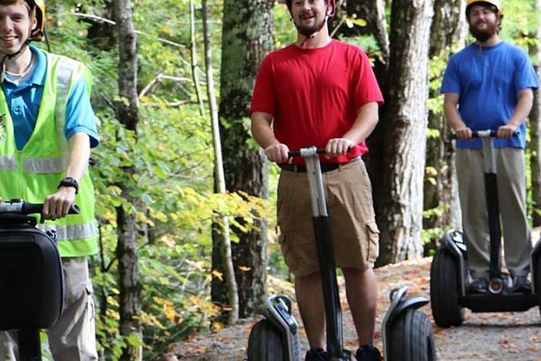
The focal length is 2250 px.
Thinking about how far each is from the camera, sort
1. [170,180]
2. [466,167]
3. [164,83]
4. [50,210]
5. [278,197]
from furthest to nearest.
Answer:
[164,83]
[170,180]
[466,167]
[278,197]
[50,210]

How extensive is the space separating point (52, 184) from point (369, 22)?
18.8m

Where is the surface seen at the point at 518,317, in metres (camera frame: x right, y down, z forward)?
(1.92, 1.06, 17.45)

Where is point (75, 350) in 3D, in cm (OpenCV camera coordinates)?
(-72, 62, 826)

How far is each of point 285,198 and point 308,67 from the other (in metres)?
0.73

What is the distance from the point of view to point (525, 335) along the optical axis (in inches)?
628

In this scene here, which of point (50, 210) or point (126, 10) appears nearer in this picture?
point (50, 210)

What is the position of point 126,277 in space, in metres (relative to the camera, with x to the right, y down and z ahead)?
(-1.30, 0.87, 20.21)

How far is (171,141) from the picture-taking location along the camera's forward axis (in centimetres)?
2883

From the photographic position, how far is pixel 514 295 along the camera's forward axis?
16266 millimetres

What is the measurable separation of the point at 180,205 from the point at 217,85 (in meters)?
16.2

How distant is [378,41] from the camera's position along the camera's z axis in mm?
26352

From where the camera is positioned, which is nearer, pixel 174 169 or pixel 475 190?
pixel 475 190

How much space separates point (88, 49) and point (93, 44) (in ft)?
10.8

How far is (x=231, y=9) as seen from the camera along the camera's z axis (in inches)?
883

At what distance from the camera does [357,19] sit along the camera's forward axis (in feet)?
87.9

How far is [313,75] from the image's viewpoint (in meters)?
11.2

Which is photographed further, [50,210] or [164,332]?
[164,332]

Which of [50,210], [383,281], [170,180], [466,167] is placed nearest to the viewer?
[50,210]

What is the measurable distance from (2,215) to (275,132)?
14.3 ft

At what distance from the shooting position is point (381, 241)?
27094mm

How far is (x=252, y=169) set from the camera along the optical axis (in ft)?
75.5

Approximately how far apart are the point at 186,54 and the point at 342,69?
27452 mm
